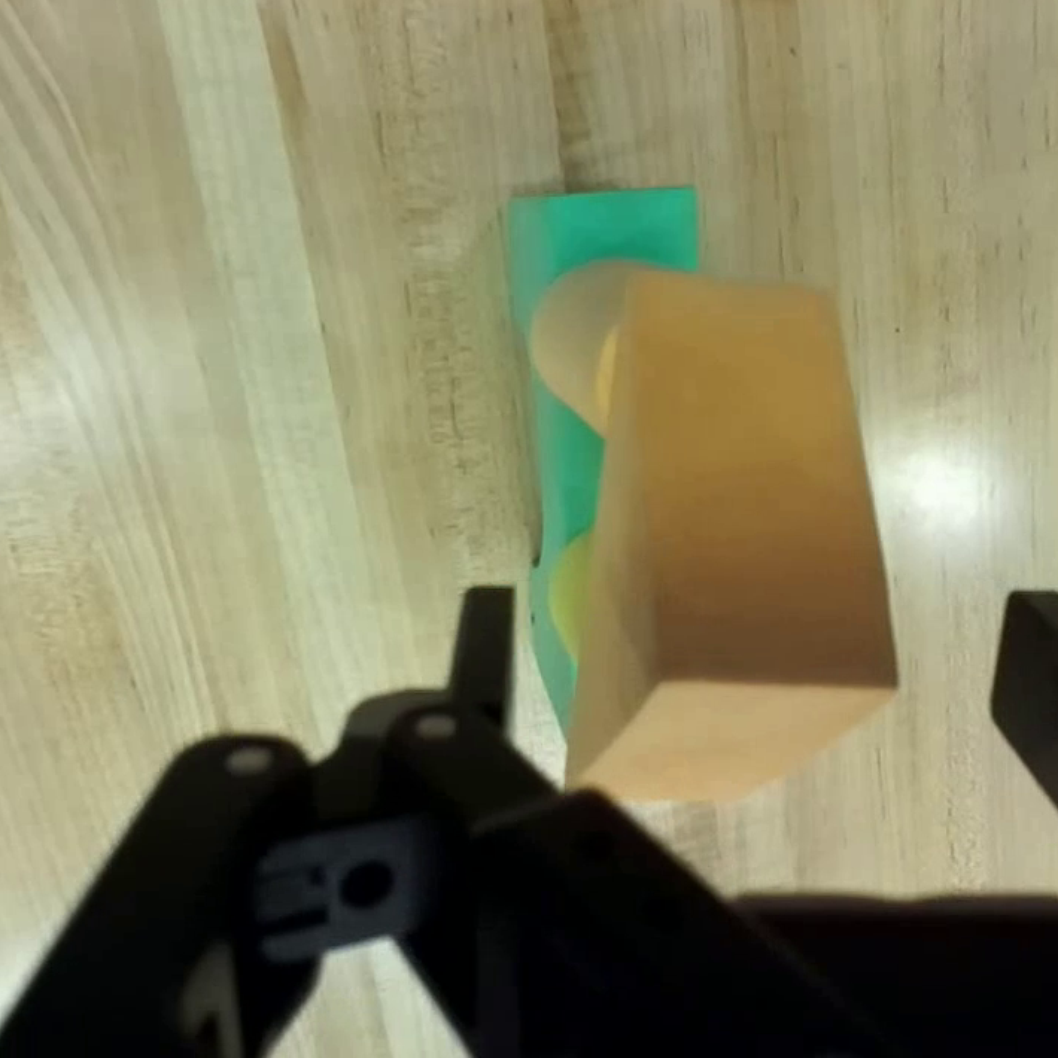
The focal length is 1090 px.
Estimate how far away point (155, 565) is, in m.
0.34
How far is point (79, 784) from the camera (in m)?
0.36
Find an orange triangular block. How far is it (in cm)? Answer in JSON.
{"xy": [751, 477], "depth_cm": 16.7}
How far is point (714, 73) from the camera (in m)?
0.33
